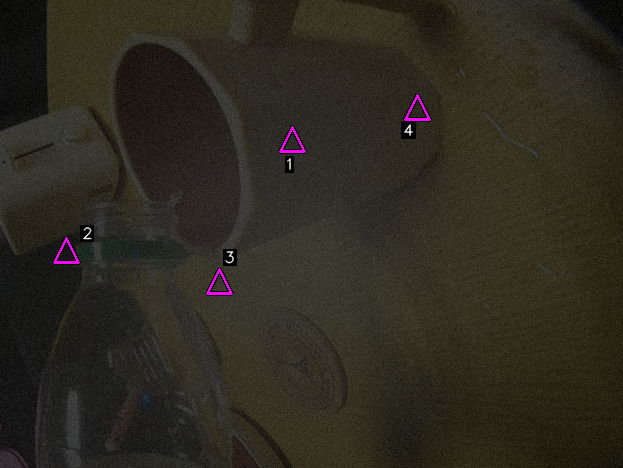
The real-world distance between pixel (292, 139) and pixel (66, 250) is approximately 66.8 centimetres.
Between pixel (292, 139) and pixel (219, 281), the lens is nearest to pixel (292, 139).
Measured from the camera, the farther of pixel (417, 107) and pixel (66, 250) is pixel (66, 250).
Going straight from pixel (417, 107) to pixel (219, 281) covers 29.2 centimetres.
